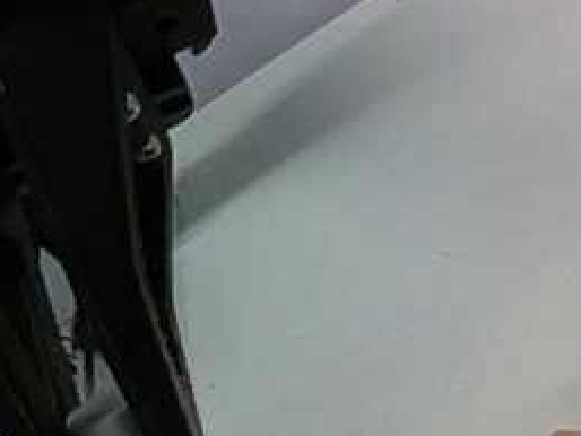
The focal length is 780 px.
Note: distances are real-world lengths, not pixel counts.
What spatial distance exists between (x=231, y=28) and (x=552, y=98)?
0.363 metres

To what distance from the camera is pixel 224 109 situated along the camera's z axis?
0.779m

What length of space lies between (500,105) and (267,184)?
20.7 centimetres

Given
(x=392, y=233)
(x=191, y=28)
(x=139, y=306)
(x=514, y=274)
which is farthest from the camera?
(x=392, y=233)

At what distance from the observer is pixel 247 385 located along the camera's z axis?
529 millimetres

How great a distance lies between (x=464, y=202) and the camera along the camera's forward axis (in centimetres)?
52.6

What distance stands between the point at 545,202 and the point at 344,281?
0.149m

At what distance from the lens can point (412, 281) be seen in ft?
1.669

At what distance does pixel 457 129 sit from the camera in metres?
0.575

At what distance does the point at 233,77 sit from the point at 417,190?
0.327 meters

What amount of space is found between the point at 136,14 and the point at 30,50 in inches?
1.37

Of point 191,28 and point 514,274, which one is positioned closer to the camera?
point 191,28

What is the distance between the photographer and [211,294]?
1.997ft

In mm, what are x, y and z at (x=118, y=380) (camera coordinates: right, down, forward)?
(-29, 28, 128)

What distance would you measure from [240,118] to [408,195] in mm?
246

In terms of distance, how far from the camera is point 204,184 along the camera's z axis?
0.713m

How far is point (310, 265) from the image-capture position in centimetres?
56.8

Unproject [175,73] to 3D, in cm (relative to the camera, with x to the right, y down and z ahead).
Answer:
(-2.5, -3.2, 16.9)

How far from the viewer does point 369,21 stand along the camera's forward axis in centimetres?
73.2

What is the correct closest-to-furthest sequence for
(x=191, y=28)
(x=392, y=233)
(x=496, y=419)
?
(x=191, y=28), (x=496, y=419), (x=392, y=233)

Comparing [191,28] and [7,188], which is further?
[191,28]

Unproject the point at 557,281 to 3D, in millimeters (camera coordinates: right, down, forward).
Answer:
(159, 38, 447)

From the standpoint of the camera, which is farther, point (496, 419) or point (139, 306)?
point (496, 419)
